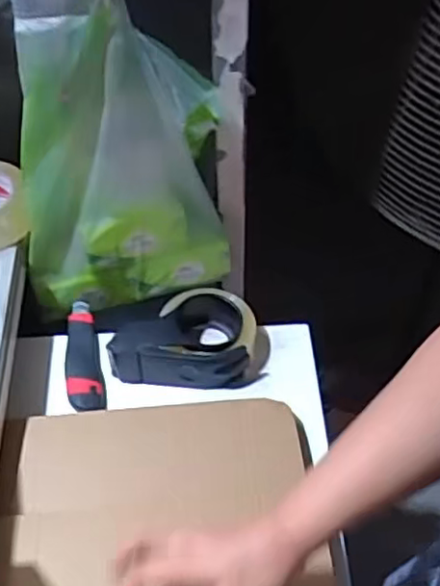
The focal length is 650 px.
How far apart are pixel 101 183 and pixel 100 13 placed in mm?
187

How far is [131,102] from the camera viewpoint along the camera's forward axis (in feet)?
2.35

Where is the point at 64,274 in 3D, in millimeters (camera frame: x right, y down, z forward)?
(-196, -22, 821)

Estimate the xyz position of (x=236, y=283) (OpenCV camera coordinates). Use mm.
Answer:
(25, -14, 1016)

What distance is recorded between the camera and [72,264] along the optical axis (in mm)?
816

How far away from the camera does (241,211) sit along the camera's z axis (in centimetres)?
91.6

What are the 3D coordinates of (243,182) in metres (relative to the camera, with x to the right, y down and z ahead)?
(0.031, -0.144, 0.876)

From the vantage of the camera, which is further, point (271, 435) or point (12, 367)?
point (12, 367)

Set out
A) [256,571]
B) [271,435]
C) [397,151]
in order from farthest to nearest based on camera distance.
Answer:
1. [397,151]
2. [271,435]
3. [256,571]

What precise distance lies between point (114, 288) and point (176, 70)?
0.923ft

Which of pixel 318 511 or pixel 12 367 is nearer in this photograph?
pixel 318 511

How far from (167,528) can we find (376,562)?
295 millimetres

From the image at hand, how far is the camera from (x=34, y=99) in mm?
671

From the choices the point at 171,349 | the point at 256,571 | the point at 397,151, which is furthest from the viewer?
the point at 397,151

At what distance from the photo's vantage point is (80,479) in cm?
61.7

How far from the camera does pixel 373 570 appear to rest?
0.72 metres

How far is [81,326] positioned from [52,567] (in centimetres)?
29.6

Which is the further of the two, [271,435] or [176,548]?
[271,435]

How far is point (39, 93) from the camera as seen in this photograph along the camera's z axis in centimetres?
67.0

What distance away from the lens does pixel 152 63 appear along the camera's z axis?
696 mm

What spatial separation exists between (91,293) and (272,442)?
0.34 m

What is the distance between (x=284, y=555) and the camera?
17.04 inches

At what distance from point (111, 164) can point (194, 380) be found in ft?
0.87
